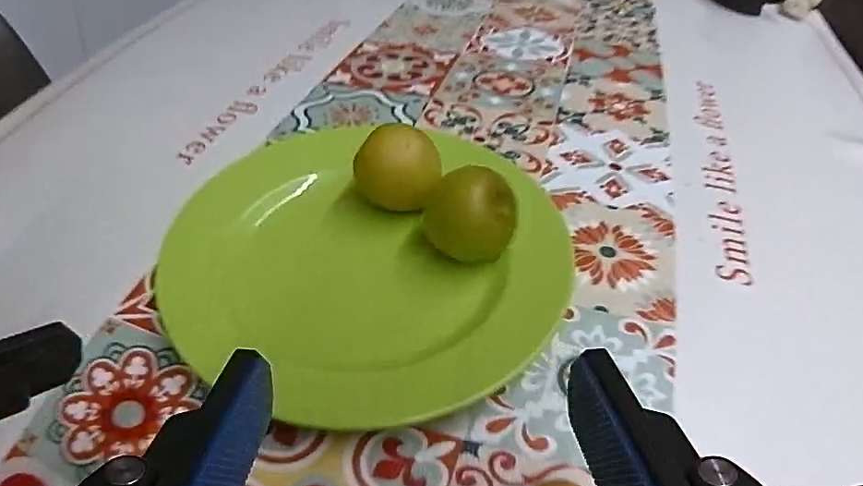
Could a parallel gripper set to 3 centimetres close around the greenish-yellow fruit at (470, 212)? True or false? False
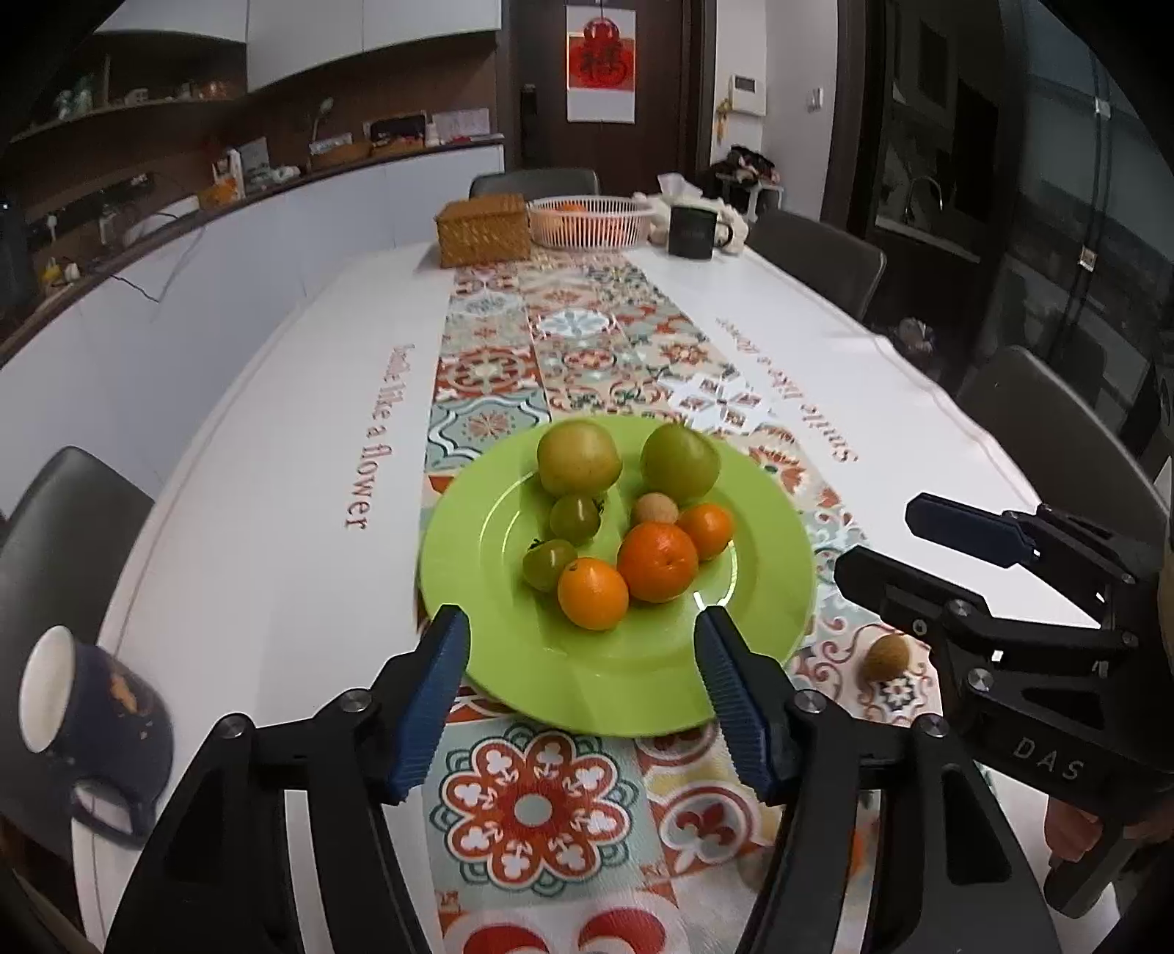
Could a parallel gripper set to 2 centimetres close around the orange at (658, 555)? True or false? False
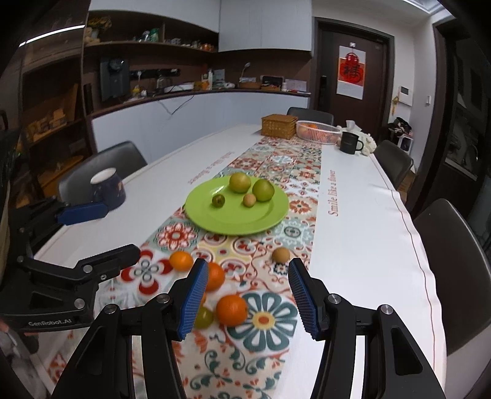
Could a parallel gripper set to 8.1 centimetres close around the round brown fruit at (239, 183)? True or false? True
